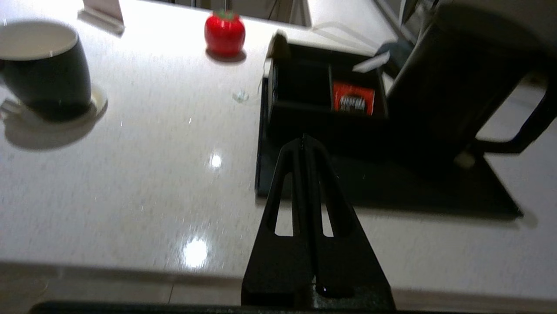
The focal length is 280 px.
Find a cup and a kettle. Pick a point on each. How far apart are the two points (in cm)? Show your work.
Cup: pixel (41, 70), depth ≈ 29.6 cm
Kettle: pixel (461, 78), depth ≈ 31.8 cm
Offset across the image ≈ 46.5 cm
Depth offset = 31.8 - 29.6 = 2.2 cm
Straight-line distance = √(offset across the image² + depth offset²) = √(46.5² + 2.2²) = 46.6 cm
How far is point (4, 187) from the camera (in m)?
0.292
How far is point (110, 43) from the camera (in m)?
0.497
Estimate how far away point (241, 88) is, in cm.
47.0
